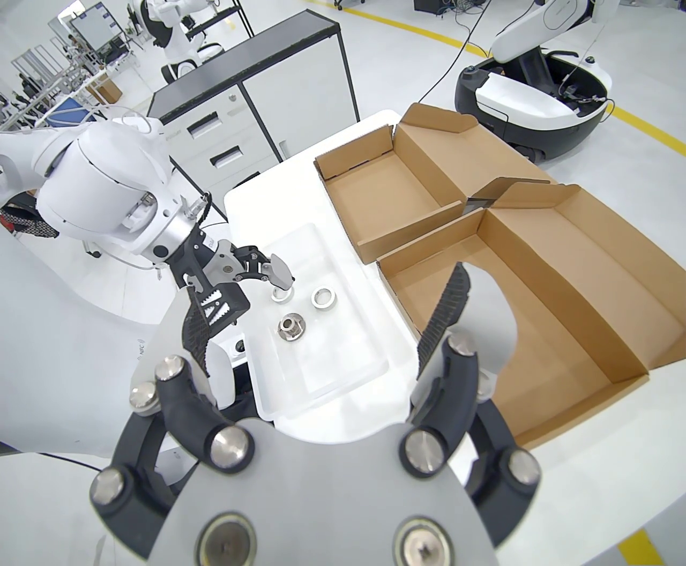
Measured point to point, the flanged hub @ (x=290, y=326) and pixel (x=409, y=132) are 53.5 centimetres apart.
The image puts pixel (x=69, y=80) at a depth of 378.8 centimetres.
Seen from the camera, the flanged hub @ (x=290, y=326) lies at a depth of 48.5 centimetres.
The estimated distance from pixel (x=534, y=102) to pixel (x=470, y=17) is 222.6 centimetres.
